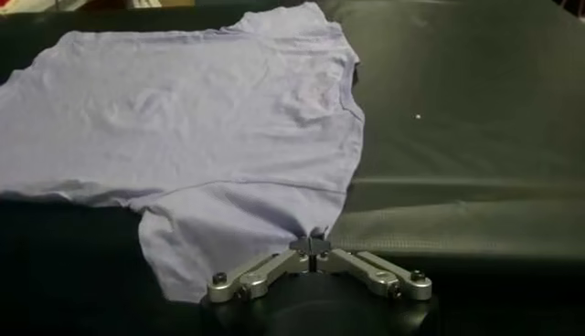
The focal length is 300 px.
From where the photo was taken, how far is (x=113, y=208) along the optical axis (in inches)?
11.75

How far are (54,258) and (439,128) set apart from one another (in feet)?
1.38

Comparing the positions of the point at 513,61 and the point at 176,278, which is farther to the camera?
the point at 513,61

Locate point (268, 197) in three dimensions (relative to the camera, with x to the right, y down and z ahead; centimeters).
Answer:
(-2.3, 2.2, 27.0)

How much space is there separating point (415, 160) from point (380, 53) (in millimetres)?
230

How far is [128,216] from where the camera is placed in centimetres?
28.8

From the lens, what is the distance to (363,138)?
0.35m

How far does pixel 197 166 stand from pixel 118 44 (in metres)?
0.40

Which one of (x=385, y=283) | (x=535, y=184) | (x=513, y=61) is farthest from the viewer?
(x=513, y=61)

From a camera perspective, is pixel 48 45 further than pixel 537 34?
Yes

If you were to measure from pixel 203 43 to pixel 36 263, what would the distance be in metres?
0.42

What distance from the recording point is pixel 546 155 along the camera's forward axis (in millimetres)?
311

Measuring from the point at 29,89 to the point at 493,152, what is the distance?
65.9 centimetres

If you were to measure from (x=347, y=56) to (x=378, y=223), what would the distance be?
299 millimetres

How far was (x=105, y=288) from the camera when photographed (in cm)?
27.1

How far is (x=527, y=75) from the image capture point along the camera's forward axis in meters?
0.41

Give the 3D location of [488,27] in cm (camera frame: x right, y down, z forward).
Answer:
(32.6, -24.4, 49.9)

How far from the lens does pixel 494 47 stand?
45.8 centimetres

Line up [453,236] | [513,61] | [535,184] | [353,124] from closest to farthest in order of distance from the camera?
[453,236] < [535,184] < [353,124] < [513,61]

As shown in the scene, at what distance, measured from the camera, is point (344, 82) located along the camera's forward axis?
42.1cm

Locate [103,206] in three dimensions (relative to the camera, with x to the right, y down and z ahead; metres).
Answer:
(-0.193, 0.034, 0.301)

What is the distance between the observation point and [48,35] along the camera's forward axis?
2.005ft

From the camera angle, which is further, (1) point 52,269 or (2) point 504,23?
(2) point 504,23
